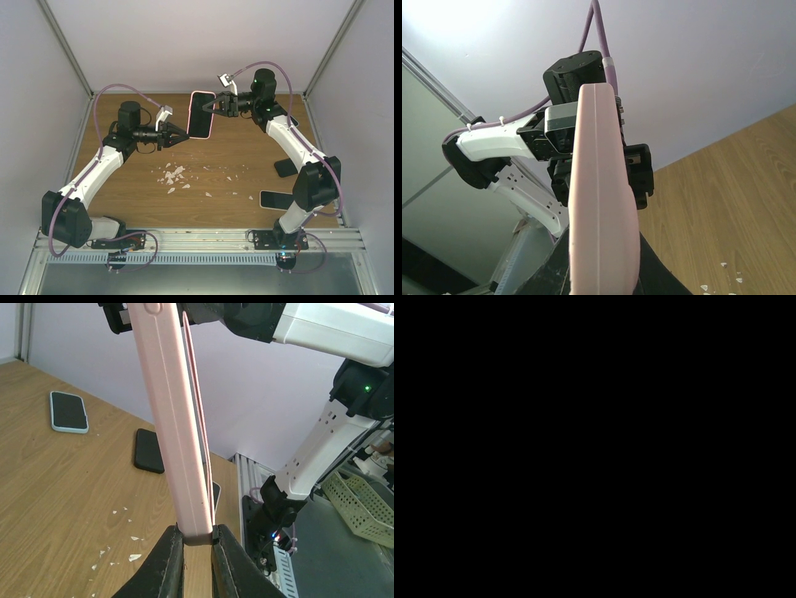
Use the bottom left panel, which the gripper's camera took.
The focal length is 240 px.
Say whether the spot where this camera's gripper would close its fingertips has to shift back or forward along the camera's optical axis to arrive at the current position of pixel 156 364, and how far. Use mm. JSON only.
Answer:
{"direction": "back", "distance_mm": 31}

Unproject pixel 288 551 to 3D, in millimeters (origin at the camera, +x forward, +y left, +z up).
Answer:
(568, -219, -234)

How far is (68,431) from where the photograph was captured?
53.5cm

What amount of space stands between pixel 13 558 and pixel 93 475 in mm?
192

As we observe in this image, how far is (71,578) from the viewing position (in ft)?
1.074

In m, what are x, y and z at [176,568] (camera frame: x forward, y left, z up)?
(0.068, 0.006, -0.033)

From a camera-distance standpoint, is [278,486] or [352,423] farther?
[278,486]

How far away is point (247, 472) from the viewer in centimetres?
76.6

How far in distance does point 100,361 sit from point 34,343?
0.196m

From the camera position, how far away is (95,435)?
0.571 m

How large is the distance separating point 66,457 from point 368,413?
0.530 meters

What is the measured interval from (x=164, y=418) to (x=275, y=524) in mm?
504

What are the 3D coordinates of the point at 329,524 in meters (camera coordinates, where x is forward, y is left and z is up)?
(0.749, -0.418, -0.224)

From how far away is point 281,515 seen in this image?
0.486m

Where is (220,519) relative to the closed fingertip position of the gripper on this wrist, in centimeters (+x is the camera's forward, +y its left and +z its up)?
(45.4, -5.4, -11.8)

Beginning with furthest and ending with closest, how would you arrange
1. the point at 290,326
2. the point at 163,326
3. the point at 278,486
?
the point at 278,486
the point at 290,326
the point at 163,326

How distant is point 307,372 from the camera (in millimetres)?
667

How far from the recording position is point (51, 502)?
396 millimetres

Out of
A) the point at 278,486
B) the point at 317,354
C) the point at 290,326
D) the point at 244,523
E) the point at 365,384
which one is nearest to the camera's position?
the point at 290,326

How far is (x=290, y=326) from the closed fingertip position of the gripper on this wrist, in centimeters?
24.8

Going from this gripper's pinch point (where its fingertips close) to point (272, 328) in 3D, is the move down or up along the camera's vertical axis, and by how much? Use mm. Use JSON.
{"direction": "up", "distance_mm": 162}

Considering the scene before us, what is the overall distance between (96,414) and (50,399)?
0.110 meters

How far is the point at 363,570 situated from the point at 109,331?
3.125ft

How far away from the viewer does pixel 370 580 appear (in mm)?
628

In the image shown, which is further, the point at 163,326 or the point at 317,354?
the point at 317,354

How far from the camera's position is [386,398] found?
32.4cm
